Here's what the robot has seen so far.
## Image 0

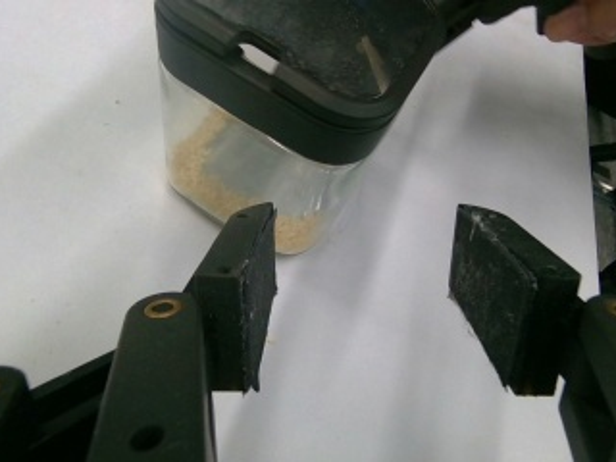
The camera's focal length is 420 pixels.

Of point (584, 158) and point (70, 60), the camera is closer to point (70, 60).
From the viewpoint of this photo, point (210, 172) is 0.157 meters away.
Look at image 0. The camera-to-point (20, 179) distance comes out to 0.166 meters.
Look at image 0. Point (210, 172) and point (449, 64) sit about 0.193 meters from each other.
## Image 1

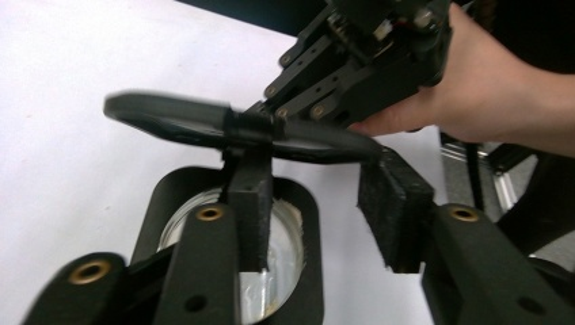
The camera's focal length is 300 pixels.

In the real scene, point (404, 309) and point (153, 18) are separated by 0.370 meters, point to point.
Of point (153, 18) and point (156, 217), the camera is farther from point (153, 18).
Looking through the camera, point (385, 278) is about 0.209 meters away.
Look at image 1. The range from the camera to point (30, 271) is 0.167 meters.
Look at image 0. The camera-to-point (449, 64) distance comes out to 0.270 meters.
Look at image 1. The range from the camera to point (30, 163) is 0.203 meters.
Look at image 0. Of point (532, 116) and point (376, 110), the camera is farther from point (532, 116).
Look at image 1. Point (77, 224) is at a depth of 0.187 meters.
